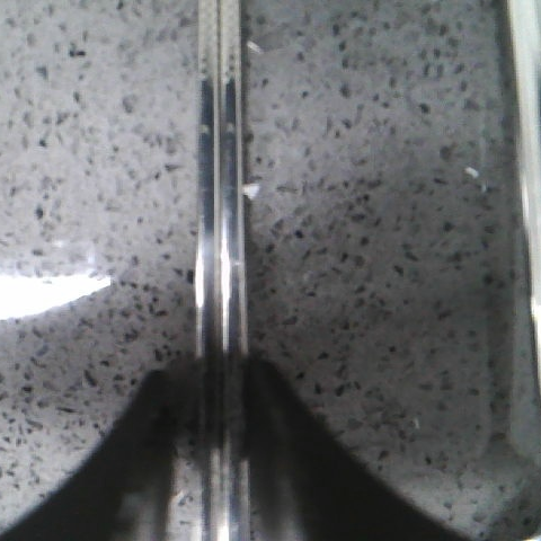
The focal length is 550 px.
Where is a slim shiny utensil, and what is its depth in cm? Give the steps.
Location: (221, 348)
Opposite edges: (196, 270), (243, 270)
Span in the image = 243 − 196 = 47 px
Physical span ≈ 1.0 cm
Distance = focal length × physical span ÷ span in the image = 550 × 1.0 ÷ 47 = 11.7 cm
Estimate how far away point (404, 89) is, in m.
0.111
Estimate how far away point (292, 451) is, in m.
0.081
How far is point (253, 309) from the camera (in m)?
0.120
